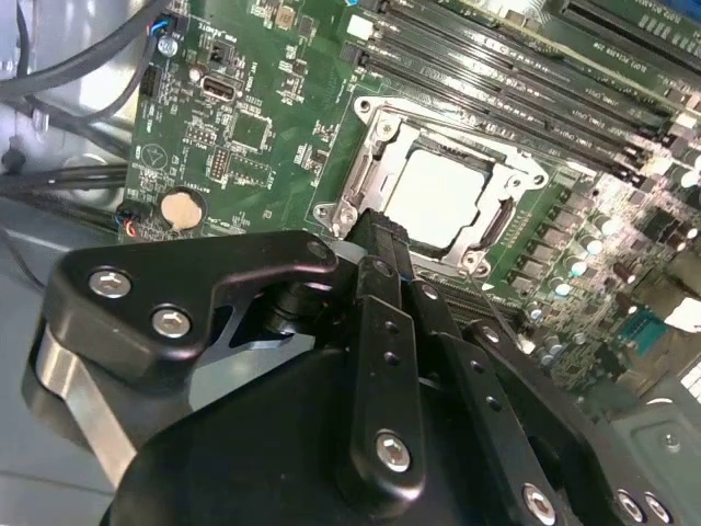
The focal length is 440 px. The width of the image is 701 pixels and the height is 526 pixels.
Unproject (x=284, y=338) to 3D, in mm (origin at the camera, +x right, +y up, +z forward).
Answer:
(-17, -20, 112)

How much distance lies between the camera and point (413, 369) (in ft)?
0.279

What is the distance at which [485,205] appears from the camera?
0.217 meters

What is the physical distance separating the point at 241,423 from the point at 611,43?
0.213 metres

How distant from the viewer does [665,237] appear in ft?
0.731

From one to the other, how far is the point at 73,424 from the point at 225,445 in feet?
0.121

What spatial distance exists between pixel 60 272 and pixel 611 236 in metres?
0.253

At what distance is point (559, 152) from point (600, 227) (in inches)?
1.87

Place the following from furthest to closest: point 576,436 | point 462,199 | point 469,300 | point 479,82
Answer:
point 469,300, point 462,199, point 479,82, point 576,436

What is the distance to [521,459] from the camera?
74 mm

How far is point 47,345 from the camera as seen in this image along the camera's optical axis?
0.072 metres

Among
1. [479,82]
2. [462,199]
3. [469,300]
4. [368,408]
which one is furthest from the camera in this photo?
[469,300]

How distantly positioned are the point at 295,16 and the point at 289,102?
3.5cm

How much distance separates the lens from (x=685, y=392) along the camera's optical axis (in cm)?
23.2

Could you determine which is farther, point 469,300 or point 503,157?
point 469,300

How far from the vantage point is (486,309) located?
0.845 feet

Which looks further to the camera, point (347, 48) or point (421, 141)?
point (421, 141)

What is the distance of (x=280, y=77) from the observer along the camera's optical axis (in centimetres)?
19.4

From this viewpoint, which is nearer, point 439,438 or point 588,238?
point 439,438

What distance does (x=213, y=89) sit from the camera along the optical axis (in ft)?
0.606

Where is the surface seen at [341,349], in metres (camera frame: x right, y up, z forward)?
(-0.002, -0.019, 0.092)

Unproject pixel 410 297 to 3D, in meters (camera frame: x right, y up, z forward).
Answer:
(0.018, -0.011, 0.126)

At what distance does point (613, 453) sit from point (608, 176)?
0.550 ft
